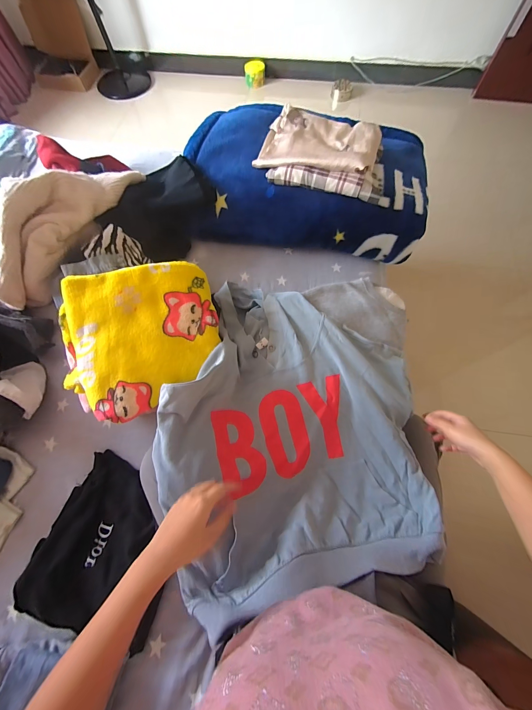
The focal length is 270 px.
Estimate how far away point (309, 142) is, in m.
0.64
